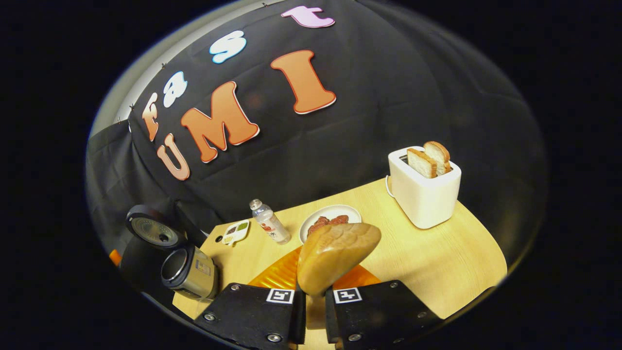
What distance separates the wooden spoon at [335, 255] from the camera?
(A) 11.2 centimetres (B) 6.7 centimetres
B
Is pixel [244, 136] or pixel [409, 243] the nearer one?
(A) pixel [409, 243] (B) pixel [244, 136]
A
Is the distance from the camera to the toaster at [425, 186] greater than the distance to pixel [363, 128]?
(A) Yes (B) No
B
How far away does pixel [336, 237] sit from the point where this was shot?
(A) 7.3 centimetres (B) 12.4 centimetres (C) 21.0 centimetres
A
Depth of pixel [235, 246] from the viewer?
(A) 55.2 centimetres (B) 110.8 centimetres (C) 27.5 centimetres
A
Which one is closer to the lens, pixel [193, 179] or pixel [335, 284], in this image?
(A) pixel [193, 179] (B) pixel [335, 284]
B
